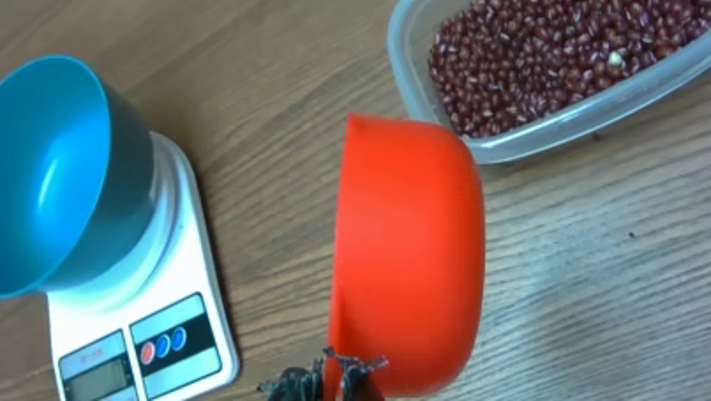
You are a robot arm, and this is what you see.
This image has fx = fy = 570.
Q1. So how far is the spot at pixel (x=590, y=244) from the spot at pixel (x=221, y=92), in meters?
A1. 0.294 meters

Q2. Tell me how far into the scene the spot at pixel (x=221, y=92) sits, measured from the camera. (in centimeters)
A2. 45.3 centimeters

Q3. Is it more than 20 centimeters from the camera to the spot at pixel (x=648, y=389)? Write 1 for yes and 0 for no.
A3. 1

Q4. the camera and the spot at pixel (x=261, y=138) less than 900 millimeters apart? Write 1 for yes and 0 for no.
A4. 1

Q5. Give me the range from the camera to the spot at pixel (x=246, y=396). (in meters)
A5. 0.375 meters

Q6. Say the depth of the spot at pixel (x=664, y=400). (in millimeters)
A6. 278 millimeters

